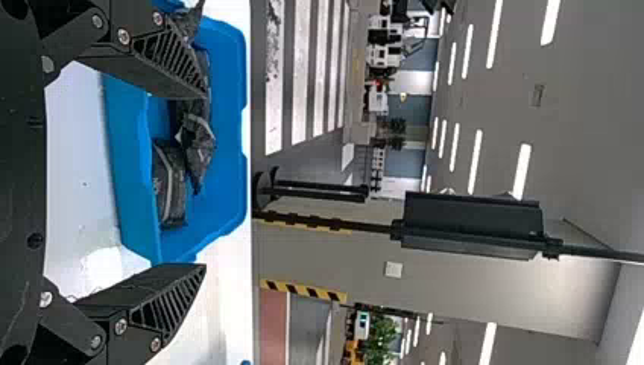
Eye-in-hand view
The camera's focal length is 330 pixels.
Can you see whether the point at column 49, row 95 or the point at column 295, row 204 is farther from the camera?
point at column 295, row 204
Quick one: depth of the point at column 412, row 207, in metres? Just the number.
1.85
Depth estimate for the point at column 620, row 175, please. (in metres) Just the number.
2.44
